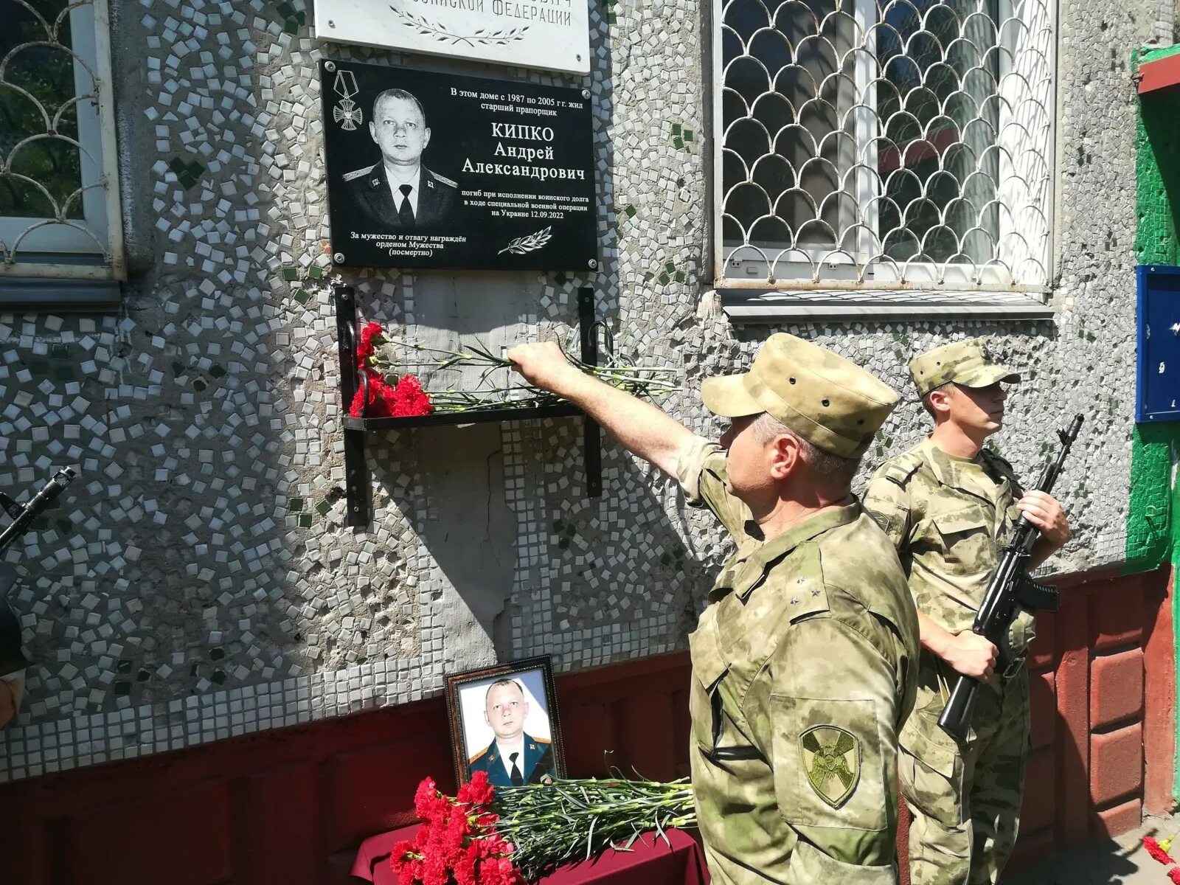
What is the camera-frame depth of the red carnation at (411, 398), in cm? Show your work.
Edges: (384, 396), (429, 396)
Real span across the view ~ 10.9 cm
Apparent span = 429 - 384 = 45 px
Focal length ~ 900 px
Distance from the camera = focal length * real span / apparent span = 900 * 10.9 / 45 = 218.0 cm
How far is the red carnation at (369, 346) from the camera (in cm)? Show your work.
Edges: (375, 322), (365, 367)
Real span across the view ~ 11.0 cm
Apparent span = sqrt((375 - 365)**2 + (367 - 322)**2) = 46 px
Distance from the camera = focal length * real span / apparent span = 900 * 11.0 / 46 = 215.2 cm
